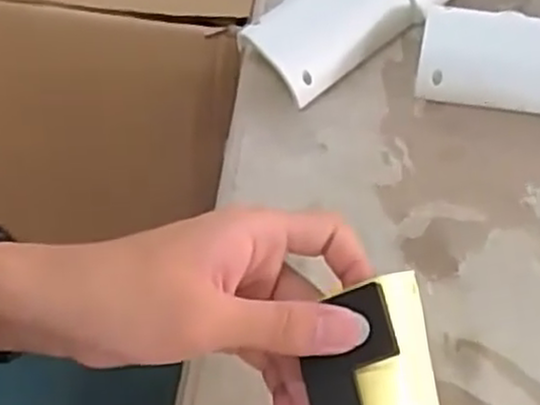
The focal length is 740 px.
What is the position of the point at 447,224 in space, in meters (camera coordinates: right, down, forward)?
(0.104, 0.013, 0.425)

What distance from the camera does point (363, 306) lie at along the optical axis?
11.58 inches

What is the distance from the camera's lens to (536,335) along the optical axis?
39.4 centimetres

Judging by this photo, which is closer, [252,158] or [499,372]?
[499,372]

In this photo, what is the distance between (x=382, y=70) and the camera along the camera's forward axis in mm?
478

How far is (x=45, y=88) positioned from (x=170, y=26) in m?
0.109

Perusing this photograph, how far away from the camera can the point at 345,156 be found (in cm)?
45.1

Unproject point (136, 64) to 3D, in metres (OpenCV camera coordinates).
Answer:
(-0.092, -0.097, 0.527)

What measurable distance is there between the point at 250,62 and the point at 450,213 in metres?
0.164

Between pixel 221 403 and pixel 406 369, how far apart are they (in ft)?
0.436

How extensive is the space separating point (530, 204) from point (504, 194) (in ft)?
0.052

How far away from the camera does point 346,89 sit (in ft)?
1.553

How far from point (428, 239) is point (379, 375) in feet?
0.485

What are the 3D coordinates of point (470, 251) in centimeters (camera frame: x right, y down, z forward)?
(11.6, 2.8, 41.7)

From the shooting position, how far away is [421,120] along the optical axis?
0.457 metres

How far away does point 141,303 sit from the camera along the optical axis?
0.945 ft

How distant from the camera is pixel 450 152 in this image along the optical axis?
1.467 feet

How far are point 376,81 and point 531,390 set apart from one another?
212 millimetres

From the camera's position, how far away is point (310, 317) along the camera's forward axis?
0.290 meters
